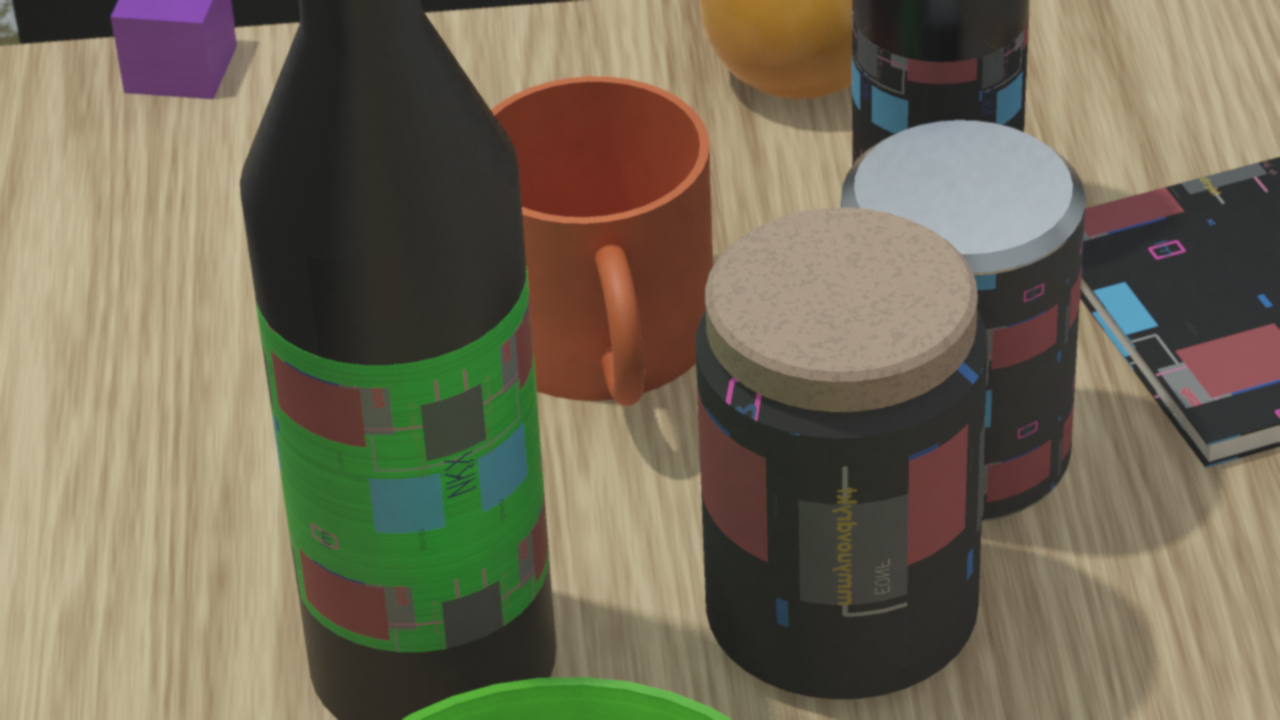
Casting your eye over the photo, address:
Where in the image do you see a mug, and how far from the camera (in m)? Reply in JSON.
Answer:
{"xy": [619, 266], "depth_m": 1.095}

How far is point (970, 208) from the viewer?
1041mm

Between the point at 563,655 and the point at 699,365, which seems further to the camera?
the point at 563,655

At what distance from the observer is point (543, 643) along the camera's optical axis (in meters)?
1.039

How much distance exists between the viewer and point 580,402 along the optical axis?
1148 millimetres

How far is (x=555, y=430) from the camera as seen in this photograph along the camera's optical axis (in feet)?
3.732

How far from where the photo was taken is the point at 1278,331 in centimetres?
114.5

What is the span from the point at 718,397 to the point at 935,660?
117mm

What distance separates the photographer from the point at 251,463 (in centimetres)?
113.1

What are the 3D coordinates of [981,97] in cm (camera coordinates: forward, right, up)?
(113.4, 11.2, 8.6)

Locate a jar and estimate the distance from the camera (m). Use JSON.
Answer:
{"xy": [841, 452], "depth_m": 0.967}

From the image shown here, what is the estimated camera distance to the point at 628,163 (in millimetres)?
1177

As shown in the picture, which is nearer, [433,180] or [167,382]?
[433,180]

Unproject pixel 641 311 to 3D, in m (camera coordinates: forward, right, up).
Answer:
(1.127, 0.000, 0.016)

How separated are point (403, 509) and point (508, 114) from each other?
0.724 feet

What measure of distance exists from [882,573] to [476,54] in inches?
14.66

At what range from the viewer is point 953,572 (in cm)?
101.8

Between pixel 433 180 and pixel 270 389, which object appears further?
pixel 270 389

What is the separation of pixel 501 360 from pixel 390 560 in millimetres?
71
